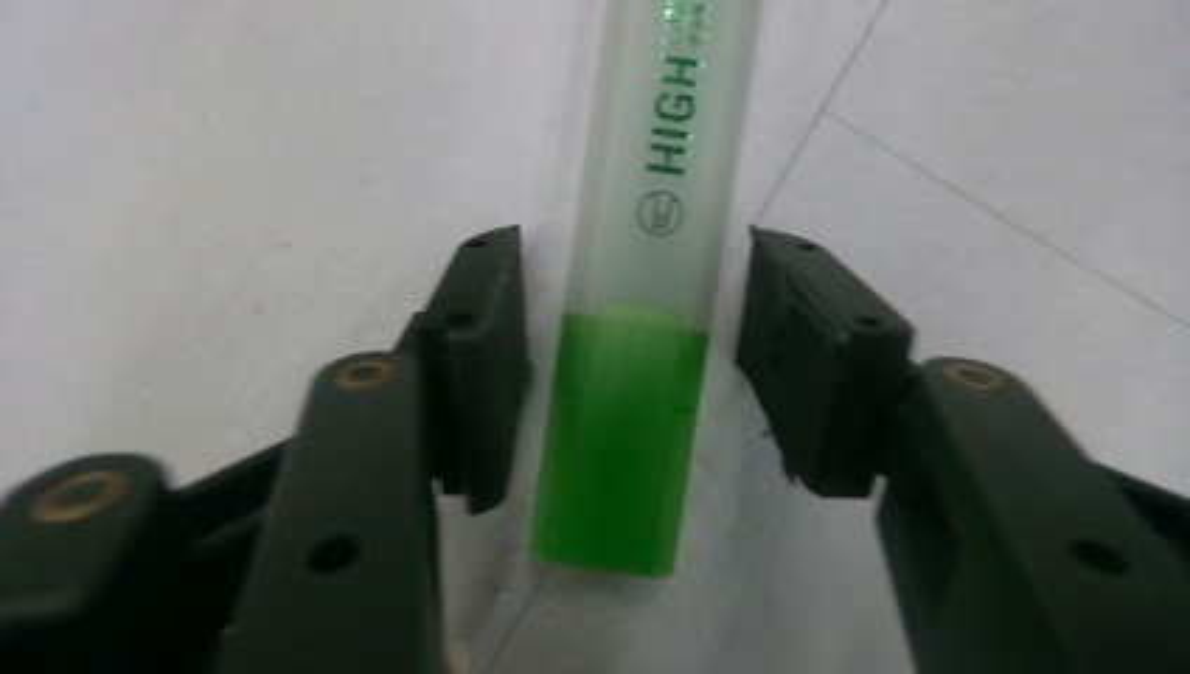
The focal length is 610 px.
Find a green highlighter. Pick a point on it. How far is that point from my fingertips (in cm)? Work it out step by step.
Where the fingertips would meet: at (622, 310), depth: about 10.8 cm
Green highlighter: at (672, 91), depth: about 9.3 cm
Ahead = object depth - fingertip depth = 9.3 - 10.8 = -1.5 cm
Right of the fingertips: about 0.7 cm
Down from the fingertips: about -3.3 cm
Straight-line distance = sqrt(ahead^2 + right^2 + down^2) = sqrt((-1.5)^2 + 0.7^2 + (-3.3)^2) = 3.7 cm
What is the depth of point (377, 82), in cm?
10.7
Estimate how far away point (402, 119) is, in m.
0.11
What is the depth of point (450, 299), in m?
0.08
